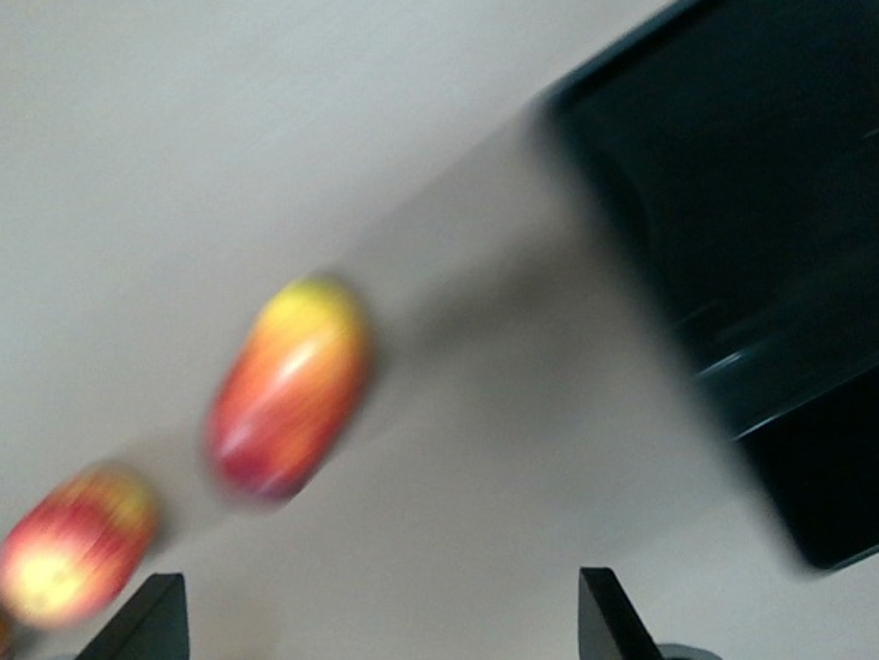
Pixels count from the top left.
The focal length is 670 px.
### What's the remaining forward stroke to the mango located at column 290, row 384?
5.8 inches

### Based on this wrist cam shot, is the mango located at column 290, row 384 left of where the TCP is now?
Yes

